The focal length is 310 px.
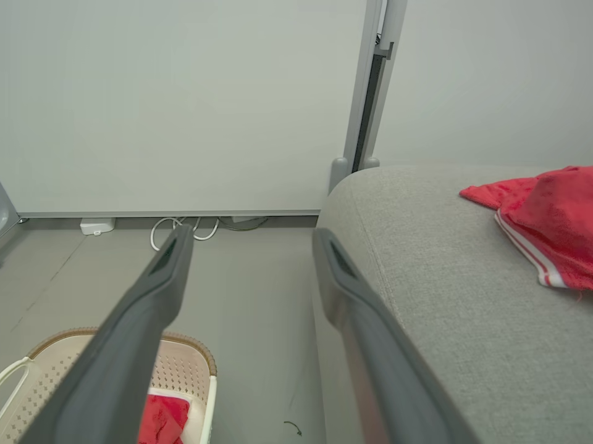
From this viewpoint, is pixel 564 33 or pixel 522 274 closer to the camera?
pixel 522 274

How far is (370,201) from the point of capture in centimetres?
43.5

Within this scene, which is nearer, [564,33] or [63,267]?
[564,33]

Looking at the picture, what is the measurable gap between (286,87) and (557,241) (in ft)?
1.836

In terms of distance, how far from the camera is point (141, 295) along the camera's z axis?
0.072 meters

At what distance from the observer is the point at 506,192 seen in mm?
396

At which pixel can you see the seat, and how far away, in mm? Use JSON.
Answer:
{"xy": [430, 263], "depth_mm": 322}

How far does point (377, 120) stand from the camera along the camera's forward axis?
0.743 meters

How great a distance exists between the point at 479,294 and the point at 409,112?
0.563 meters

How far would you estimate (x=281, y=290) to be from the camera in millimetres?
735

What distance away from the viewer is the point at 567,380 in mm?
224

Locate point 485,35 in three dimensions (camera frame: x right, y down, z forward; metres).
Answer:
(0.386, -0.383, 0.648)

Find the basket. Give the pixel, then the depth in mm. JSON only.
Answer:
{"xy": [48, 364], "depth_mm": 411}

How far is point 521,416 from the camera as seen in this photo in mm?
209

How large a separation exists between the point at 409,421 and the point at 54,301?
0.851 m

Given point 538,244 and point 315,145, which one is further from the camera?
point 315,145

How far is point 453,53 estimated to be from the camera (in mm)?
667

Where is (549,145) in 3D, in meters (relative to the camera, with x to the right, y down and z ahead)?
(0.633, -0.193, 0.816)

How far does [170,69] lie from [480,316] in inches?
26.94
